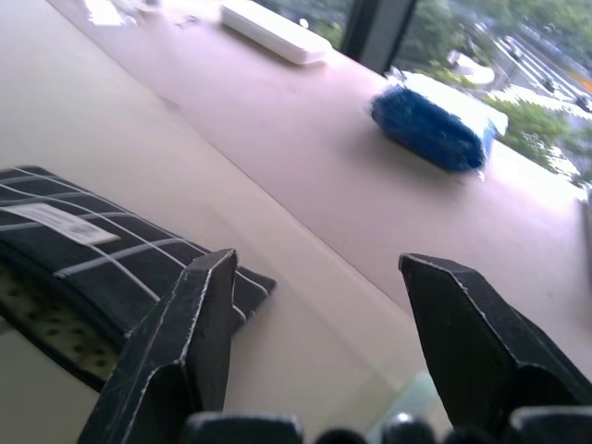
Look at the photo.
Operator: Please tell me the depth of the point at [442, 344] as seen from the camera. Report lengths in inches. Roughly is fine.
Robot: about 3 in
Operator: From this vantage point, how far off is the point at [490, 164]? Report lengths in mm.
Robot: about 442 mm
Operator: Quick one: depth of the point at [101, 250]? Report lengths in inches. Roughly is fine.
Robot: about 7 in
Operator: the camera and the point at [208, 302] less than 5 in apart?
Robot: yes
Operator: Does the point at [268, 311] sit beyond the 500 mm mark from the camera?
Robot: no
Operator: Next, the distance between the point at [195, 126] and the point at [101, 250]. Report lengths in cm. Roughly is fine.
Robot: about 21 cm
